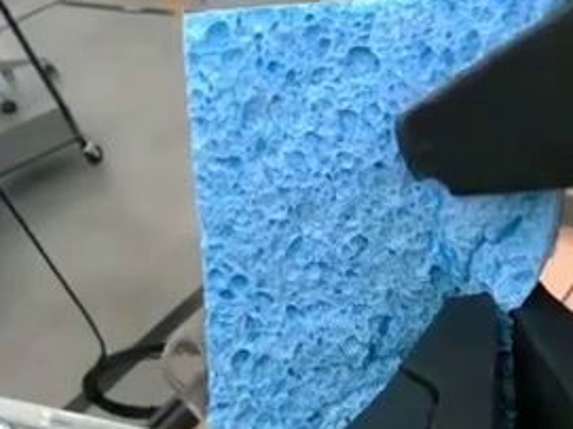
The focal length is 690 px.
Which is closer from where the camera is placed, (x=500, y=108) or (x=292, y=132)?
(x=500, y=108)

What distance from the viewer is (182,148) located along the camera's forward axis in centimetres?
286.5

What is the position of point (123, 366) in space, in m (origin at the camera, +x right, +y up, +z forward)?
(-0.366, -0.353, 1.717)

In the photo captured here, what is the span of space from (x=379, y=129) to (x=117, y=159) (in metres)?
2.958

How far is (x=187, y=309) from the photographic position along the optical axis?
6.686 ft

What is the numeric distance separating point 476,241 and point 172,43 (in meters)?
3.976

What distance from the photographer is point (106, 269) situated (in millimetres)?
2352

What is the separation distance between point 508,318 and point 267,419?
0.051 meters

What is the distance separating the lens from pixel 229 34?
0.115m

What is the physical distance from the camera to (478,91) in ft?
0.288

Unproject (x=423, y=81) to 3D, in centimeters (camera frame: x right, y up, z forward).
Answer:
(2.1, 2.0, 10.0)

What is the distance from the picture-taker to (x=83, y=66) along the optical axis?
13.159ft

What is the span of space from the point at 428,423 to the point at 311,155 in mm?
55

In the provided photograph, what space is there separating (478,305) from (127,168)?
2.857 m

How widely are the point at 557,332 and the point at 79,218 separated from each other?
8.834ft

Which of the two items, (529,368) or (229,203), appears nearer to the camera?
(529,368)

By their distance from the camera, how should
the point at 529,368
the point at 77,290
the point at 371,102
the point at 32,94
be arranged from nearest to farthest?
the point at 529,368 < the point at 371,102 < the point at 77,290 < the point at 32,94

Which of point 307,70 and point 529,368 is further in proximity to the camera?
point 307,70

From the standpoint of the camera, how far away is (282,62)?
112 mm

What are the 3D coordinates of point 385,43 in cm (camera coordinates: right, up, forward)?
(1.5, 2.6, 10.4)

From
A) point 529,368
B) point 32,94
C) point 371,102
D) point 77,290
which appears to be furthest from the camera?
point 32,94

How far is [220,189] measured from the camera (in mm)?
121

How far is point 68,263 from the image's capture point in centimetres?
245.2
